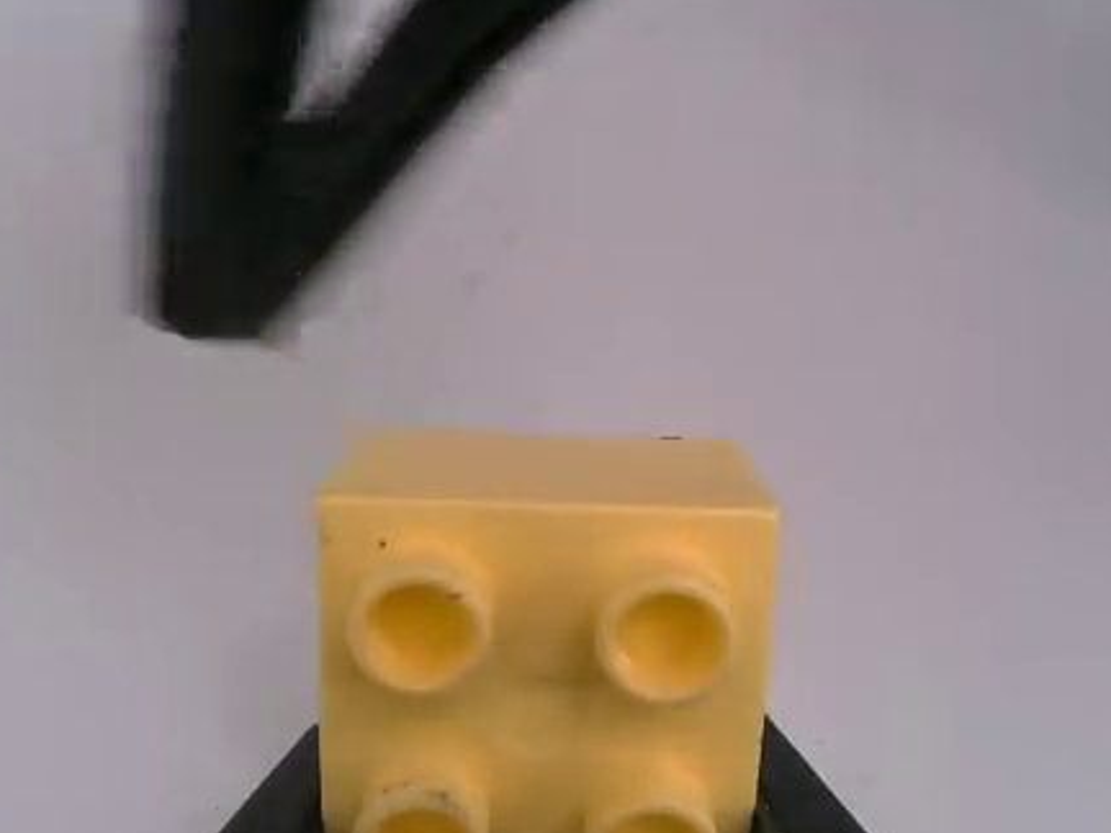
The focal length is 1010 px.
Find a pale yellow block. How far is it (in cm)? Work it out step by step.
Pixel: (549, 602)
Edges: (321, 695), (763, 709)
Size in the image = sqrt((763 - 321)^2 + (709 - 695)^2) = 442 px
Physical size: about 3.4 cm
Depth = focal length * physical size / size in the image = 1010 * 3.4 / 442 = 7.8 cm
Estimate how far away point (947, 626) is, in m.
0.284
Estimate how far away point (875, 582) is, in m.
0.286
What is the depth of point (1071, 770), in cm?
27.0
